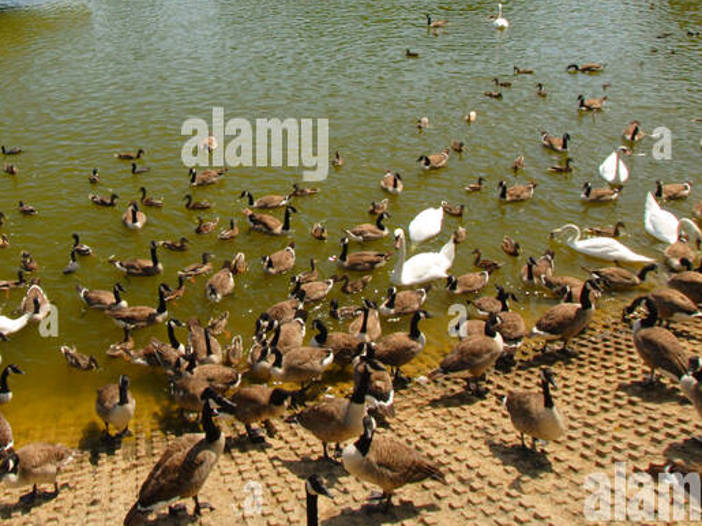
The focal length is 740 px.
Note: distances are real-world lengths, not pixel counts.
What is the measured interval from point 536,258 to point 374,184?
17.2 feet

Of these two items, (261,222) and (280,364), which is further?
(261,222)

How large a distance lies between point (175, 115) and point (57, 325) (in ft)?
41.5

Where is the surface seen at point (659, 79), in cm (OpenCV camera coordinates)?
(1137, -706, 2933)

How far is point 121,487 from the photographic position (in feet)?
34.1

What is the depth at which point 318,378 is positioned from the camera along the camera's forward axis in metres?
12.9

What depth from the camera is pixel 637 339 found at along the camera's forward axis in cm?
1242

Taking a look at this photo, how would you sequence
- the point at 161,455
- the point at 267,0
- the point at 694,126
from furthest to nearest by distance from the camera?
the point at 267,0 → the point at 694,126 → the point at 161,455

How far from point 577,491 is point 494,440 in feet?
5.20

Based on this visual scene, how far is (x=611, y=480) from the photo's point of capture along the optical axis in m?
10.1

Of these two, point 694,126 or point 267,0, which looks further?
point 267,0

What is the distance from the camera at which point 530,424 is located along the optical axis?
10543 millimetres

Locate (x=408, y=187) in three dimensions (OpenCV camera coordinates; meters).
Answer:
(1.42, -2.13, 20.50)

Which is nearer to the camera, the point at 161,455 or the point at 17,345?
the point at 161,455

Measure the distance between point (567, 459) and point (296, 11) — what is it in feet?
115

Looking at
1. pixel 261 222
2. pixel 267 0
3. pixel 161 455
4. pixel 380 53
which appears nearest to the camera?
pixel 161 455

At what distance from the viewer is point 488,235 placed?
18.4 m

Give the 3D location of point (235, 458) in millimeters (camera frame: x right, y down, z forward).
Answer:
(-1764, 2821, 10917)

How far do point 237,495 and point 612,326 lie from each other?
27.1 ft

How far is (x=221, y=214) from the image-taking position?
1885 cm

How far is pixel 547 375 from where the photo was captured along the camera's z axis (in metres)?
12.6

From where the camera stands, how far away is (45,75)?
2964 centimetres

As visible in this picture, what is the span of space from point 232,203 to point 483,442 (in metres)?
10.4
